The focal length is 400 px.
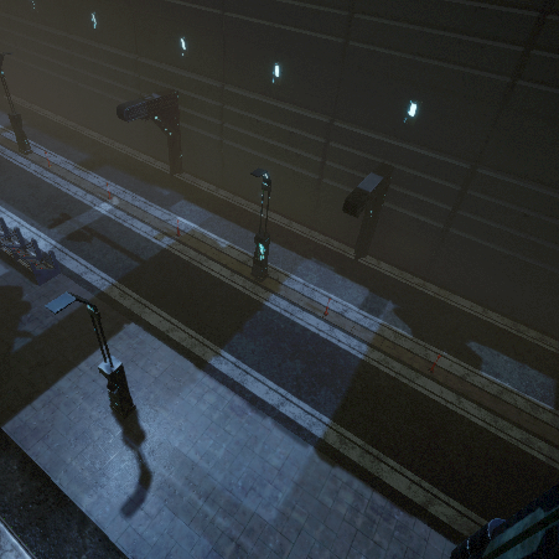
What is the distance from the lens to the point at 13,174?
21622 mm

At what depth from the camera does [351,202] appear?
1407 cm

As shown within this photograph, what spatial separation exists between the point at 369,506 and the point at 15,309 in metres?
14.1

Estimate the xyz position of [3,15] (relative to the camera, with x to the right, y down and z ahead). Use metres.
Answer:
(-18.48, -17.66, 24.40)

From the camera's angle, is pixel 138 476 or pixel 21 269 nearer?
pixel 138 476

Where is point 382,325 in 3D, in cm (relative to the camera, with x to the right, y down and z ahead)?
(418, 178, 1656)

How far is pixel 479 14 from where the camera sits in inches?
463

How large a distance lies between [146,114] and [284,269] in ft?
34.2

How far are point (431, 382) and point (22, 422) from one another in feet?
44.5

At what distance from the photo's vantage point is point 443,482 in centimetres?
1254

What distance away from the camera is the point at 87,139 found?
83.0 ft

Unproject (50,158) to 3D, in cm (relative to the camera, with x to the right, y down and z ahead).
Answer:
(-1400, -747, 2324)

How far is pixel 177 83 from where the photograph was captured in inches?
778

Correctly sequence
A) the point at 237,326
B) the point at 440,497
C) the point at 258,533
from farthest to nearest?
the point at 237,326
the point at 440,497
the point at 258,533

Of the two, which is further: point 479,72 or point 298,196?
point 298,196

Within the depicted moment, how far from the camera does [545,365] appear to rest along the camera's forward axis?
630 inches

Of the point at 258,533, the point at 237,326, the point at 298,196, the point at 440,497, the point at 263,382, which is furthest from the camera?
the point at 298,196

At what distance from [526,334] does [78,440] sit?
17.1 meters

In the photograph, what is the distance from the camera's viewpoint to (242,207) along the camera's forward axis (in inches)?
846

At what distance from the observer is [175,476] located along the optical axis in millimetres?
11839

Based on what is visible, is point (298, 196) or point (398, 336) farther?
point (298, 196)

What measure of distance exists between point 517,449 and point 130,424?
1228 cm

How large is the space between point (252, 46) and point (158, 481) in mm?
16814
